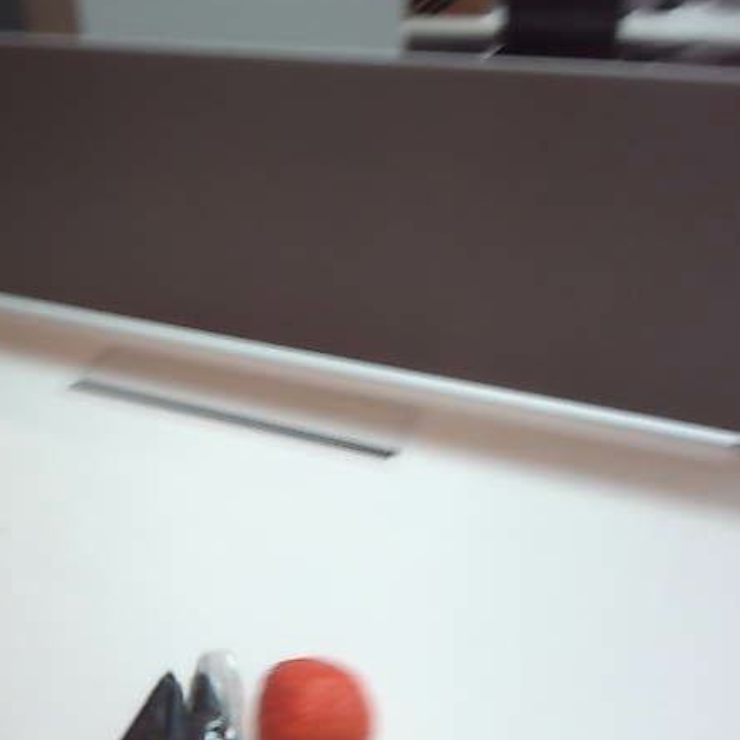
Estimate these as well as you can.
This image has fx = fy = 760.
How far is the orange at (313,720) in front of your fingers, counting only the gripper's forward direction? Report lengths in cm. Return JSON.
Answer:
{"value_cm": 21.2}
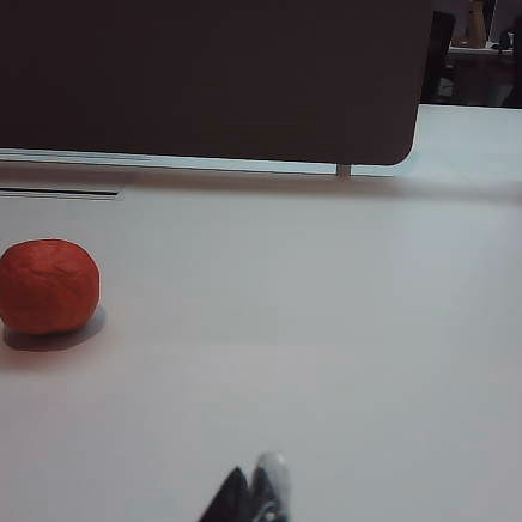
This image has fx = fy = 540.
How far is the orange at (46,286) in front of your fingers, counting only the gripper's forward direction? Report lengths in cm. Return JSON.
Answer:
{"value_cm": 25.6}
